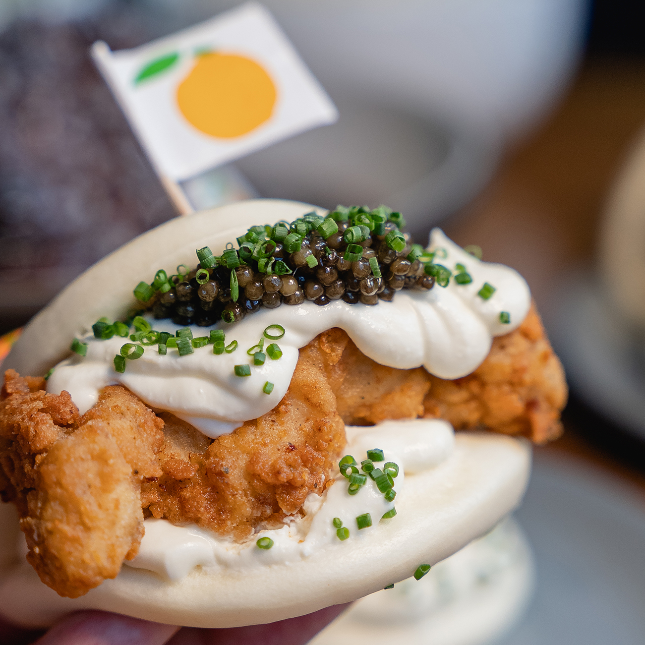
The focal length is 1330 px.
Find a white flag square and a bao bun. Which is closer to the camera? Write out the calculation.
White flag square: at (215, 92), depth ≈ 26.0 cm
Bao bun: at (263, 588), depth ≈ 21.3 cm
Compare the depths: 21.3 < 26.0
Closer to the camera: bao bun
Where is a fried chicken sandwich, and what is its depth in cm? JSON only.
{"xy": [259, 418], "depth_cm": 21.8}
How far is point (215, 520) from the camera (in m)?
0.22
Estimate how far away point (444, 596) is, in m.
0.30
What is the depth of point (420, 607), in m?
0.29
